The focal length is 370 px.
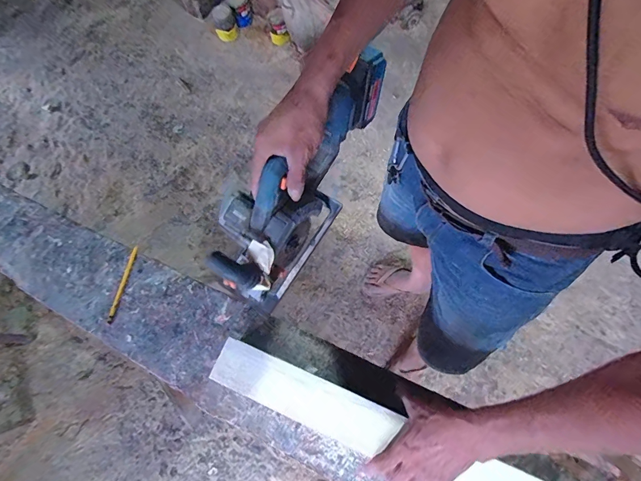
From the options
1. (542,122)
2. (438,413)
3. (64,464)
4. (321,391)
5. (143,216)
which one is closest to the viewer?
(542,122)

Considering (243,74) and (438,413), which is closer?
(438,413)

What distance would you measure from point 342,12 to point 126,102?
1.635 metres

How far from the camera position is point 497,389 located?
1.261m

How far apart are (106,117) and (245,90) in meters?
0.652

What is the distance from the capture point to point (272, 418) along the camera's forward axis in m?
0.660

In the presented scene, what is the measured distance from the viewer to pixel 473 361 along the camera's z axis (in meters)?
0.764

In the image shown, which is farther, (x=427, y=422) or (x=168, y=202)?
(x=168, y=202)

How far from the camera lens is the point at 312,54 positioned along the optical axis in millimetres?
440

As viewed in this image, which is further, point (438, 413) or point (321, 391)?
point (321, 391)

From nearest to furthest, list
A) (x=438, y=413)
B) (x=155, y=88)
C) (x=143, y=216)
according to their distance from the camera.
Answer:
(x=438, y=413) → (x=143, y=216) → (x=155, y=88)

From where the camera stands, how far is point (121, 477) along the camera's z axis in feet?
3.982

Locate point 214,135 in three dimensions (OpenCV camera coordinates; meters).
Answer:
(-0.476, -0.474, 1.656)

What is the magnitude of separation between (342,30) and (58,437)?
1.548m

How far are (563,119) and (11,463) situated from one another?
5.779 feet

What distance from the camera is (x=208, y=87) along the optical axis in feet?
5.736

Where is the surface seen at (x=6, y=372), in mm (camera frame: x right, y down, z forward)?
(-1145, 481, 1342)

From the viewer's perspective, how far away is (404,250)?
55.82 inches

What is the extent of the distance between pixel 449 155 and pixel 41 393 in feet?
5.210

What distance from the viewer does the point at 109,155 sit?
1.643 meters

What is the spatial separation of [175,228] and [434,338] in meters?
1.134

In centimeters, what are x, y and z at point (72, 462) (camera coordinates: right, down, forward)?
(-83.2, 74.5, 123.4)

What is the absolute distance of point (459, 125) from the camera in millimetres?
361
